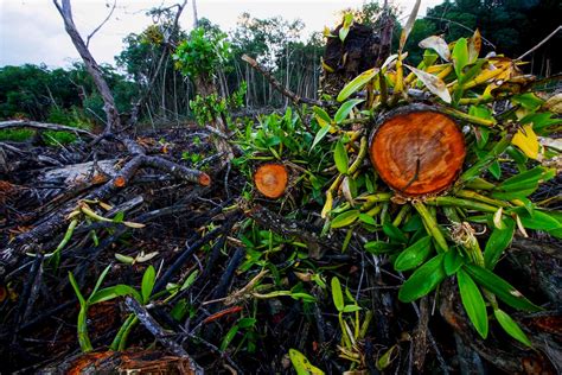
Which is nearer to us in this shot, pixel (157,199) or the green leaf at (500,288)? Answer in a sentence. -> Pixel (157,199) and the green leaf at (500,288) differ in depth, and the closer of them is the green leaf at (500,288).
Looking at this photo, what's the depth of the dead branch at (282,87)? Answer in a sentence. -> The distance from the camera to the dead branch at (282,87) is 131.8 centimeters.
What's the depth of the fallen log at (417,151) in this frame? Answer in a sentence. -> Seen from the camera, the fallen log at (417,151) lies at a depth of 75.1 centimeters.
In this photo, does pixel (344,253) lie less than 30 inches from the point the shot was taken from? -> No.
